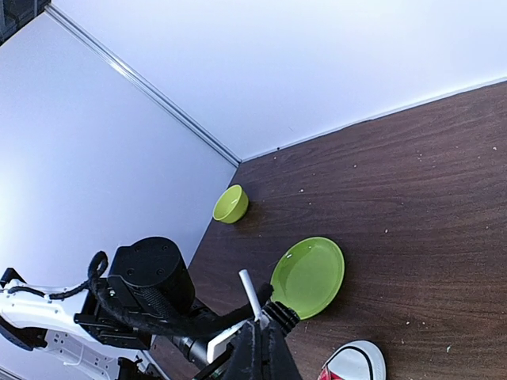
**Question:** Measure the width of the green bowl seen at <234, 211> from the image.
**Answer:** Roughly 11.1 cm

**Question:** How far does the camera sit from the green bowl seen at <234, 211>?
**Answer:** Roughly 69.0 cm

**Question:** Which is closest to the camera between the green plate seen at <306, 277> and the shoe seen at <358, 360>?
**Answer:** The shoe

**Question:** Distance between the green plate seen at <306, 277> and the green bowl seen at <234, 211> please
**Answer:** Roughly 30.4 cm

